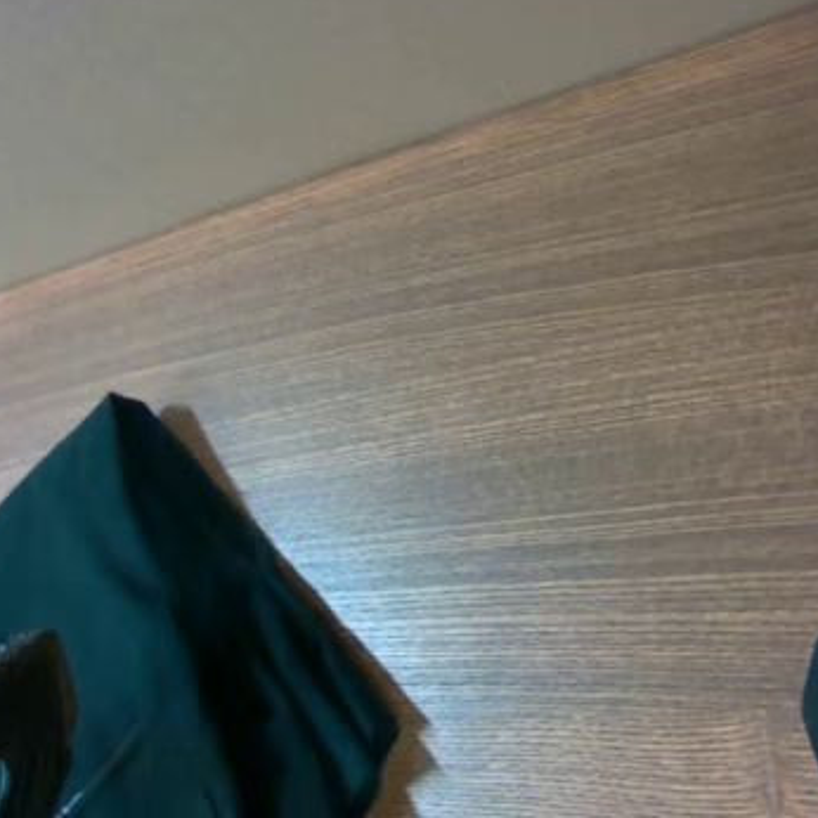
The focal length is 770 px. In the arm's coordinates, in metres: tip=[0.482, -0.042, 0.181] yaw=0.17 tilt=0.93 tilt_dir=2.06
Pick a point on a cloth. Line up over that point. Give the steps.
Cloth: at (235, 724)
Going straight down, the gripper lands at: (680, 717)
Gap right in the picture ~ -0.177 m
Gap up in the picture ~ -0.002 m
Picture right, in the arm's axes = (cos(yaw), sin(yaw)) = (cos(0.17), sin(0.17)) = (0.986, 0.169)
Picture up, in the arm's axes = (-sin(yaw), cos(yaw)) = (-0.169, 0.986)
Move = gap right * picture right + gap up * picture up = -0.177 * (0.986, 0.169) + (-0.002) * (-0.169, 0.986) = (-0.174, -0.032) m
Target = tip + move = (0.482, -0.042) + (-0.174, -0.032) = (0.308, -0.074) m
Length of the move = sqrt((-0.174)**2 + (-0.032)**2) = 0.177 m
Lined up before the move (within 0.02 m)? 0.177 >= 0.02, so no
